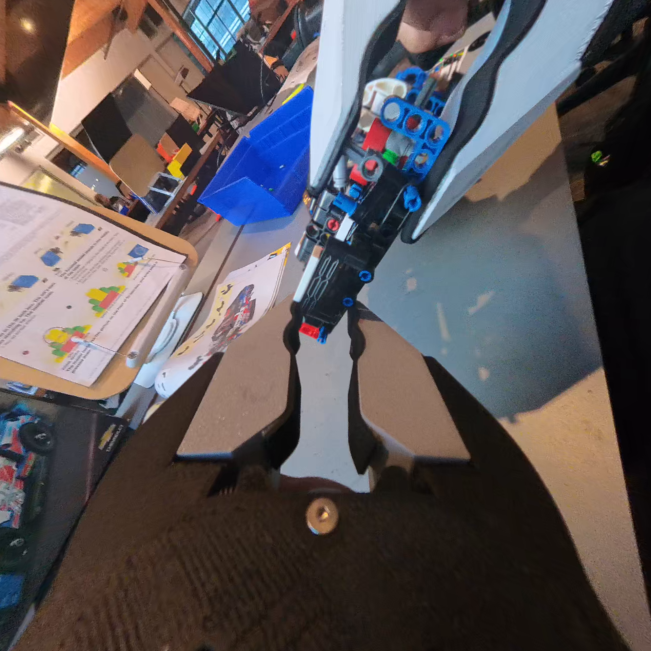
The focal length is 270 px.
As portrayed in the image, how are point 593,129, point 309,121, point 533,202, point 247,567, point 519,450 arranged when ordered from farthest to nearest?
point 593,129
point 309,121
point 533,202
point 519,450
point 247,567

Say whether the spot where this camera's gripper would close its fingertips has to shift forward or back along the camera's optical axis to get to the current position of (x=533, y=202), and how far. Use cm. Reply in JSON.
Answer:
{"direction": "forward", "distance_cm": 6.7}

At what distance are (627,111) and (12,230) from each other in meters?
1.226

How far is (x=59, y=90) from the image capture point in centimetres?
479.7

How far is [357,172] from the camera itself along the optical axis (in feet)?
0.304

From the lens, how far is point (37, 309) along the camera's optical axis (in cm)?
43.4

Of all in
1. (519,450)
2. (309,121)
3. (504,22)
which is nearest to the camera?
(519,450)

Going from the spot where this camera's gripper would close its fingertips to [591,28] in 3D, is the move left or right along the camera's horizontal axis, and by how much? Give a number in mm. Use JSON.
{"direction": "right", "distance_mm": 72}

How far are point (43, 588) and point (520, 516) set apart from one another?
2.238ft

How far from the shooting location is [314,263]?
4.50 inches

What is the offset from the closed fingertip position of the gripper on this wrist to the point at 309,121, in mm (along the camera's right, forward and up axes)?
(-32, 391, 391)

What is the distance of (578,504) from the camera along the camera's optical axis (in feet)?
0.423

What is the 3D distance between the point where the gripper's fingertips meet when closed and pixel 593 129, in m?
1.419

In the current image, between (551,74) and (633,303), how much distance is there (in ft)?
0.780

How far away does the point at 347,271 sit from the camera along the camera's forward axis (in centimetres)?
11.2

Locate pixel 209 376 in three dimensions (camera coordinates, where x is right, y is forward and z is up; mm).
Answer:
(-36, 84, -16)

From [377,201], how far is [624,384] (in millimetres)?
253

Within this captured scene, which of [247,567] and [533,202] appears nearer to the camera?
[247,567]

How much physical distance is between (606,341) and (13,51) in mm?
7265

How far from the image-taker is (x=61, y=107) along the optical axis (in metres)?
4.883

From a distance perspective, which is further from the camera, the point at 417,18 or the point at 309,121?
the point at 309,121

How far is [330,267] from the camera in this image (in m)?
0.111

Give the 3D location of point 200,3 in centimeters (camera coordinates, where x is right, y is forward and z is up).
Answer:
(-220.4, 480.6, 565.9)

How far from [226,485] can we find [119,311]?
536 millimetres

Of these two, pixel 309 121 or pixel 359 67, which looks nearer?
pixel 359 67

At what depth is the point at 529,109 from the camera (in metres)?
0.080

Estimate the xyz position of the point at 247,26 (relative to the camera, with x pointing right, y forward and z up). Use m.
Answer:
(-0.821, 2.883, 3.158)
